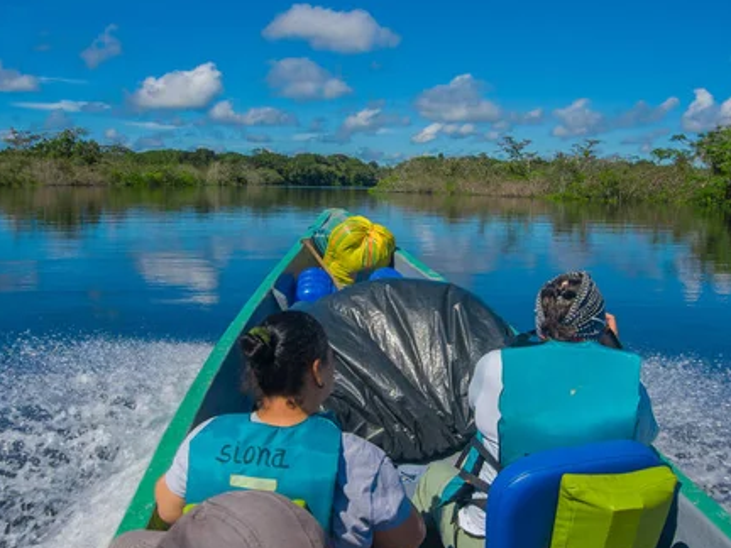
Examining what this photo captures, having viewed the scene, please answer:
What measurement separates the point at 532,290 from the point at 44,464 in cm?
824

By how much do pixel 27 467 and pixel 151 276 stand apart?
7.89m

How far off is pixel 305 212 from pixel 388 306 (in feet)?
85.2

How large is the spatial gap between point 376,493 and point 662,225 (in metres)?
25.0

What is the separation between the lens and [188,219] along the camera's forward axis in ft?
79.5

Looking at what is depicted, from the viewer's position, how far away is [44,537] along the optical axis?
3574mm

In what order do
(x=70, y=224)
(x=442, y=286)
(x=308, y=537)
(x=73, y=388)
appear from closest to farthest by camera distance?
(x=308, y=537) < (x=442, y=286) < (x=73, y=388) < (x=70, y=224)

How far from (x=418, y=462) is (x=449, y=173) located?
56.6 metres

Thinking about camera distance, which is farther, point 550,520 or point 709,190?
point 709,190

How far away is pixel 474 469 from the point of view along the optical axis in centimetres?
230

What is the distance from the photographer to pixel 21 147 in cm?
6180

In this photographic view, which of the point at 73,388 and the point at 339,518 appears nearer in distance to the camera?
the point at 339,518

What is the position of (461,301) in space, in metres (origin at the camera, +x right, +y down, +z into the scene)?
(0.54, 0.16, 3.95)

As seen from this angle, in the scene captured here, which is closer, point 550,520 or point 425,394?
point 550,520

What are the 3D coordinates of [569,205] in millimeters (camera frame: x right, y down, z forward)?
(11173, -3753, 38113)

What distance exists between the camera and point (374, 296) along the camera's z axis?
398cm

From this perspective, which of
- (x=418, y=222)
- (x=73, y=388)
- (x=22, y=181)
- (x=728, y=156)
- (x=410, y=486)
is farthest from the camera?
(x=22, y=181)

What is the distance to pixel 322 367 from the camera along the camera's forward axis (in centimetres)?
181

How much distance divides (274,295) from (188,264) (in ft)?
23.3

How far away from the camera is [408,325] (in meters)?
3.85

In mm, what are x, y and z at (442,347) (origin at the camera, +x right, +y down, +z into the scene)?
(417, 398, 3777)

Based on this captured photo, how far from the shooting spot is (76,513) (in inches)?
151

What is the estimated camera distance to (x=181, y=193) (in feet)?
156
